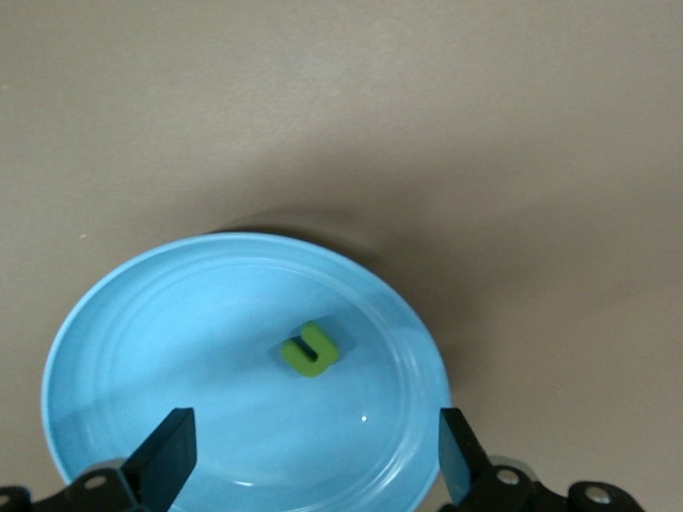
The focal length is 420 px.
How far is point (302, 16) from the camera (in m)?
0.176
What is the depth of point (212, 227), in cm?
19.9
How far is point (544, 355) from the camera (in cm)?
22.4
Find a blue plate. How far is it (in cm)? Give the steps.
Location: (128, 352)
Endpoints: (45, 372), (445, 372)
Span in the image = 445 − 45 = 400 px
Real span ≈ 18.6 cm
Depth = focal length × real span / span in the image = 420 × 18.6 / 400 = 19.5 cm
